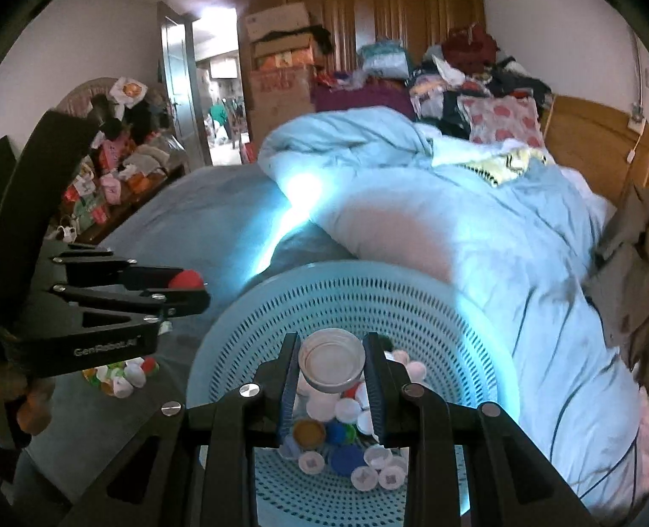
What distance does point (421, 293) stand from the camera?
1.158 feet

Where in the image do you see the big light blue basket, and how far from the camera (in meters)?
(310, 285), 0.377 meters

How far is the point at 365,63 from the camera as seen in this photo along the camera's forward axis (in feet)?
4.22

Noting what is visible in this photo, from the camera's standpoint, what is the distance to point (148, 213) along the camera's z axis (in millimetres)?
852

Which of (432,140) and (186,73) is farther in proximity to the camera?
(186,73)

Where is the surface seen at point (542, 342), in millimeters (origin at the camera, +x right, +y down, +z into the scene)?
(296, 103, 251)

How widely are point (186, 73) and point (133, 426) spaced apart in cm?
292.2

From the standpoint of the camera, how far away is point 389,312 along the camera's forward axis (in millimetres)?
388

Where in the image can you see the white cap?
(332, 362)

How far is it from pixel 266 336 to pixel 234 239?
38.4 cm

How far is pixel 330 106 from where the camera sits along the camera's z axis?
1.37m

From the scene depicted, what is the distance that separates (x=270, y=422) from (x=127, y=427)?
38.6 centimetres

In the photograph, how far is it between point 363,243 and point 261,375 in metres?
0.46

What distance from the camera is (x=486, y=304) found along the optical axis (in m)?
0.33

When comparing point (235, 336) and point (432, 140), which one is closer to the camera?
point (235, 336)

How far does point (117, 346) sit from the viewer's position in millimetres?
80

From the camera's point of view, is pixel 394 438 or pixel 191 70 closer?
pixel 394 438

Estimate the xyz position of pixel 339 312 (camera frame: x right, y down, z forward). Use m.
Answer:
(0.023, 0.076, 0.399)

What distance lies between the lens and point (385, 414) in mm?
69
